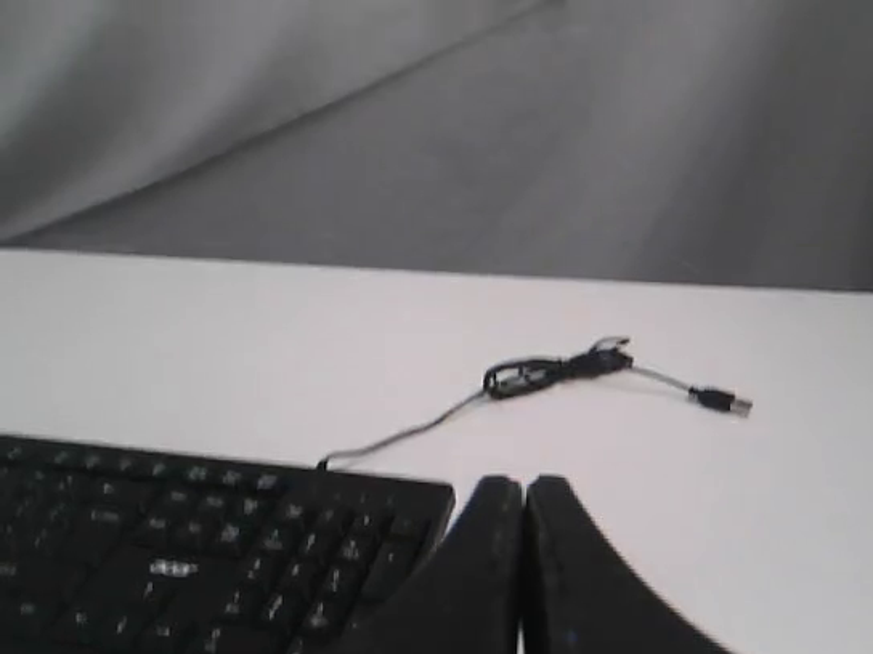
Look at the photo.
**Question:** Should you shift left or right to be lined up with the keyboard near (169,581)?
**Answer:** left

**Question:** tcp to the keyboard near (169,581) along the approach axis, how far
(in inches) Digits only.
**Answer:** 8

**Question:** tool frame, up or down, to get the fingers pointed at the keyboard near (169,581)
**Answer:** down

